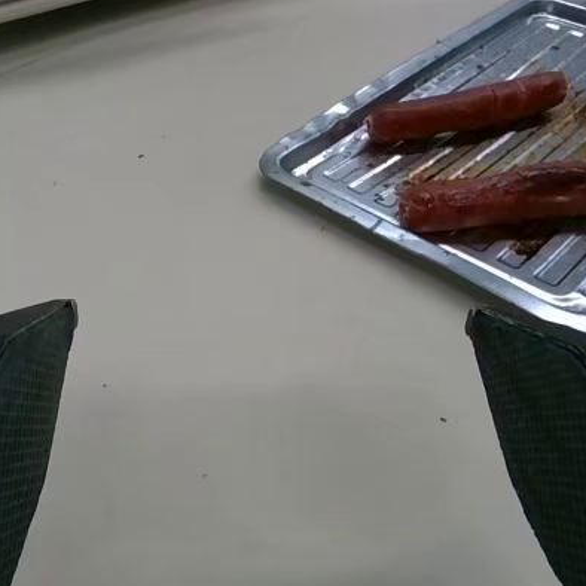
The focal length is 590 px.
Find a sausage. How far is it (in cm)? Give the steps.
Location: (501, 103)
Edges: (464, 91), (472, 129)
Apparent span = √((472 - 464)² + (129 - 91)²) = 39 px
True span ≈ 1.6 cm
Distance from the camera = focal length · true span / apparent span = 590 · 1.6 / 39 = 24.2 cm
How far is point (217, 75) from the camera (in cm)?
30.1
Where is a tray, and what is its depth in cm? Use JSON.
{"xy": [583, 274], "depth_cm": 18.5}
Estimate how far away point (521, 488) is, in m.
0.083
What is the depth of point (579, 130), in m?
0.246
